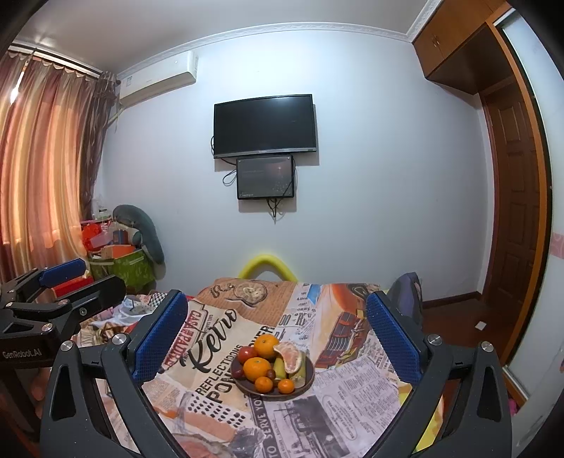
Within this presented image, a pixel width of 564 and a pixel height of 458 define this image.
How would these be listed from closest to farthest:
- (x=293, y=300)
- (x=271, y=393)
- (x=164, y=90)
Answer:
(x=271, y=393) → (x=293, y=300) → (x=164, y=90)

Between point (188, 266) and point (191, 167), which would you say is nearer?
point (191, 167)

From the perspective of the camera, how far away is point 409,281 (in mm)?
1318

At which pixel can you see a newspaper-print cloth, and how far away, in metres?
(212, 356), 0.489 metres

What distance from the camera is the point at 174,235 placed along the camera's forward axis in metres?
1.655

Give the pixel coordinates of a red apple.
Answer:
(247,354)

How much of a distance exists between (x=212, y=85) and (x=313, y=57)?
853mm

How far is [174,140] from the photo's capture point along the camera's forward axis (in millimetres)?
1539

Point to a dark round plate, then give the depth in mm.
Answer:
[308,382], 388 mm

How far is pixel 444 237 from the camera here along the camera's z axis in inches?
55.71

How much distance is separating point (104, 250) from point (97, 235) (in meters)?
0.211

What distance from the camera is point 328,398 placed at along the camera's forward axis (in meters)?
0.348

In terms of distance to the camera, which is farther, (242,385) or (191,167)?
(191,167)

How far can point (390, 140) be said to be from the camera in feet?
4.453

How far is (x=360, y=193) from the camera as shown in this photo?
4.762 ft

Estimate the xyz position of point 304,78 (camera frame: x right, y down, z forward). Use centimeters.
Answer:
(22.3, -118.3, 135.3)

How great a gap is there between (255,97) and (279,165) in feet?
1.834

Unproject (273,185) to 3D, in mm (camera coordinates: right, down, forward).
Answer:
(-10, -319, 1434)

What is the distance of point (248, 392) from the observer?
0.374 meters

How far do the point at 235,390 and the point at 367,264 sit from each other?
1.391 metres
